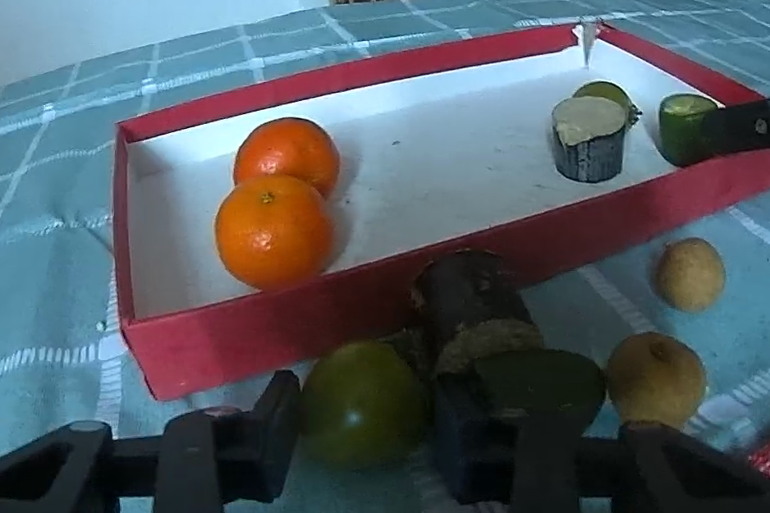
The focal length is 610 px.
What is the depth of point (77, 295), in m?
0.235
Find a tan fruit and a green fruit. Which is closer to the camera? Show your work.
Tan fruit: pixel (692, 274), depth: about 18.5 cm
Green fruit: pixel (364, 404), depth: about 14.5 cm
Comparison: 14.5 < 18.5
Closer to the camera: green fruit
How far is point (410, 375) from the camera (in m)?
0.155
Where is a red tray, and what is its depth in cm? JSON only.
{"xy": [441, 133], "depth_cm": 32.6}
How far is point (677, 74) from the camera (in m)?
0.326
